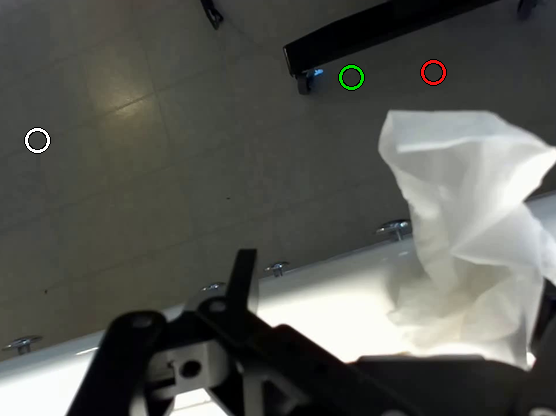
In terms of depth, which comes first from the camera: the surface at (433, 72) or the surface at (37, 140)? It's the surface at (433, 72).
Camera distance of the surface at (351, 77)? Approximately 113.6 cm.
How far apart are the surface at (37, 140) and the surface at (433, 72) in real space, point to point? It comes to 124.2 cm.
